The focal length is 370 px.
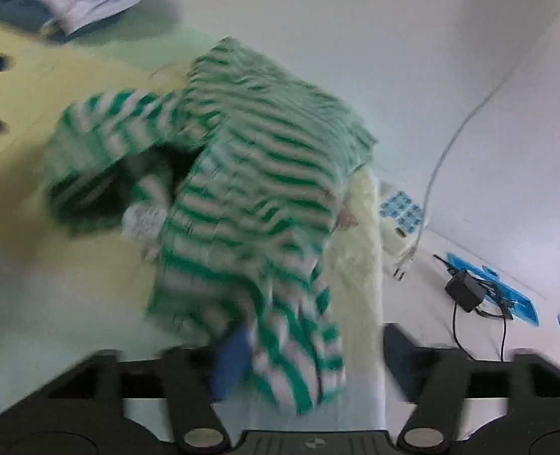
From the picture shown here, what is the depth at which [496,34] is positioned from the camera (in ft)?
1.627

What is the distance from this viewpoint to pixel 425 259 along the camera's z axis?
2.060 feet

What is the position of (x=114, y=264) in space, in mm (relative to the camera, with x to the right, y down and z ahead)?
(-109, 23, 229)

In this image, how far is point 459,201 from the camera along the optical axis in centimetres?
70.4

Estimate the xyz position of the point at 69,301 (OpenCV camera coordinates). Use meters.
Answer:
(-0.124, 0.041, 0.192)

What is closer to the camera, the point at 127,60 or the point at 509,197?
the point at 127,60

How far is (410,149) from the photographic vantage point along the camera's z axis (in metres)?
0.665

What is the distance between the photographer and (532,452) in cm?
4.4

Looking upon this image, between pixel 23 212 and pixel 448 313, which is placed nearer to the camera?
pixel 23 212

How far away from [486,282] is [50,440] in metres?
0.751

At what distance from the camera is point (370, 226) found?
389 mm

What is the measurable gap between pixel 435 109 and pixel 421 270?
0.939ft

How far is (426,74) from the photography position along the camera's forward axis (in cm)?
57.2

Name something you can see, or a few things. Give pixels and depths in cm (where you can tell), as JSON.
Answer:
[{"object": "white cable", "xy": [447, 151]}, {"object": "black plug adapter", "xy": [466, 290], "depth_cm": 57.3}, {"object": "shirt", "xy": [297, 353]}]

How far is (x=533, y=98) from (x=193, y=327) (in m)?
0.677

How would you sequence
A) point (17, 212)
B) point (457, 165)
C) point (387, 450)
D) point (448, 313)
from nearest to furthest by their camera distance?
point (387, 450)
point (17, 212)
point (448, 313)
point (457, 165)

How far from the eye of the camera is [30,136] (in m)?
0.274

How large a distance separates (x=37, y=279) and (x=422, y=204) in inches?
27.42
